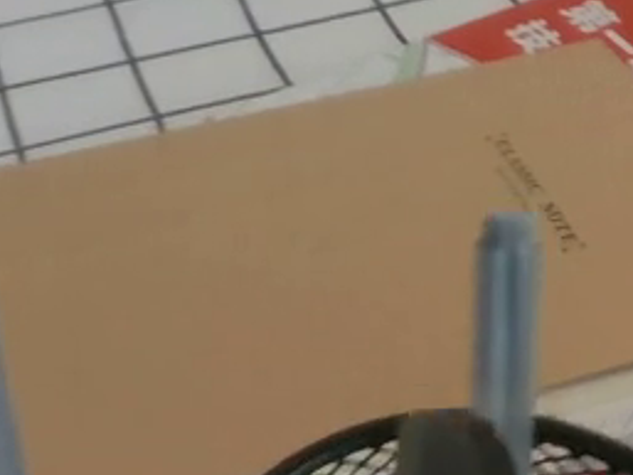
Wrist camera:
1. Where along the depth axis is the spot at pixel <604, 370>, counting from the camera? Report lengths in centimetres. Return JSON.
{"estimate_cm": 38.4}
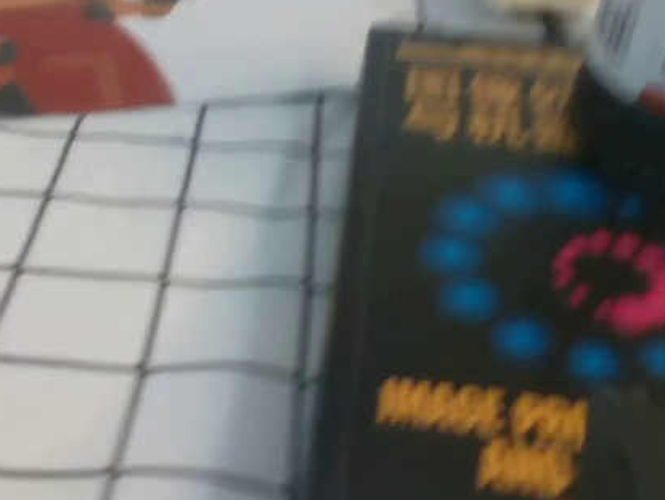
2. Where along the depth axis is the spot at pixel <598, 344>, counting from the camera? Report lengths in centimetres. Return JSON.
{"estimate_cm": 26.4}
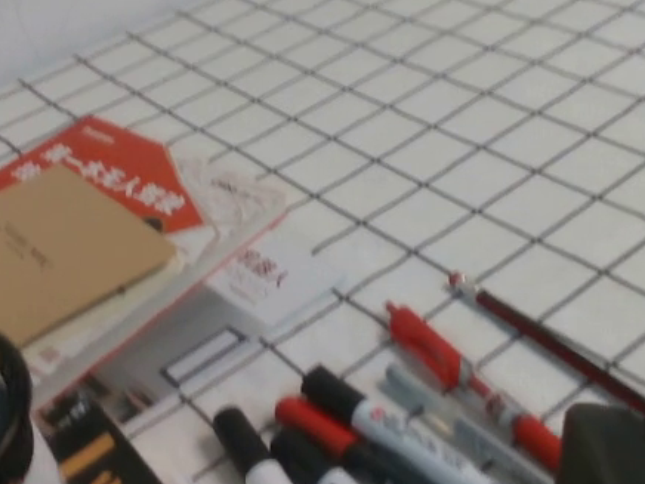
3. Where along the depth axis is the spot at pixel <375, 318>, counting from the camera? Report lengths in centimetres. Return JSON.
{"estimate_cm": 43.0}
